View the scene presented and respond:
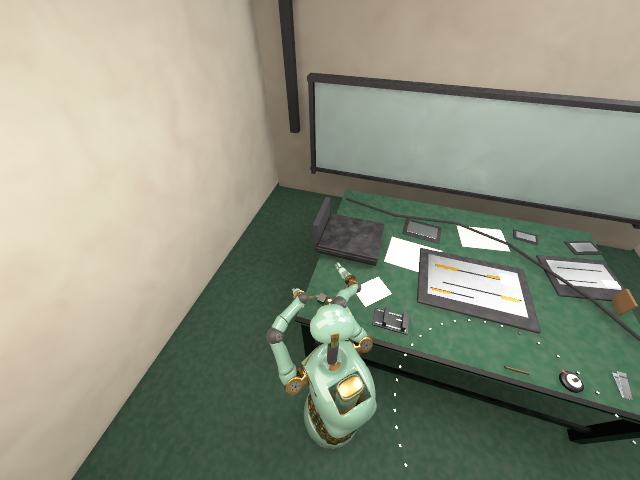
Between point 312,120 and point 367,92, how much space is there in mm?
538

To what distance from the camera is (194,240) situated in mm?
2377

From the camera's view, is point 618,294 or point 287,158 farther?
point 287,158

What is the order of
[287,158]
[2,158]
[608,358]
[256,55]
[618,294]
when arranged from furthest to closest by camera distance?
[287,158] > [256,55] > [618,294] > [608,358] > [2,158]

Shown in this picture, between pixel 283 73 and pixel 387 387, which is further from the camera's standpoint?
pixel 283 73

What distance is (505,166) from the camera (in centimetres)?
217.1

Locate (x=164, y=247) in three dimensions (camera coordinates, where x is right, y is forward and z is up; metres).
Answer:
(-1.234, 2.052, -0.060)

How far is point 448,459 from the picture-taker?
1767mm

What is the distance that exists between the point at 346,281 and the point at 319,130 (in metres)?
1.60

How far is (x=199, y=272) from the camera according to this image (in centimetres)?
254.9

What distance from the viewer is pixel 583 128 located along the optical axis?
1.84 meters

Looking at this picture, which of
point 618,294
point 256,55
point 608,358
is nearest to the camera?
point 608,358

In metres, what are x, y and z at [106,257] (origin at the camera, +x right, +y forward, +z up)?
(-1.336, 1.617, -0.109)

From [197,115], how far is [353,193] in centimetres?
150.1

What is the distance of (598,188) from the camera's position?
2083 millimetres

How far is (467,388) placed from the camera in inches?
80.90

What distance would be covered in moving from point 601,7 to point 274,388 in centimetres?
365.8

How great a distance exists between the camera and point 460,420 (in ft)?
6.28

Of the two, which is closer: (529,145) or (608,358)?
(608,358)

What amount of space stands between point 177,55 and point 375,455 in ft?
10.13

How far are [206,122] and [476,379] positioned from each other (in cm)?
309.2

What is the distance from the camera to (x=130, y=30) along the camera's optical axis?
4.822 ft

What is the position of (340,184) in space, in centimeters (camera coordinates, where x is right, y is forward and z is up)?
(28.0, 353.0, 75.8)
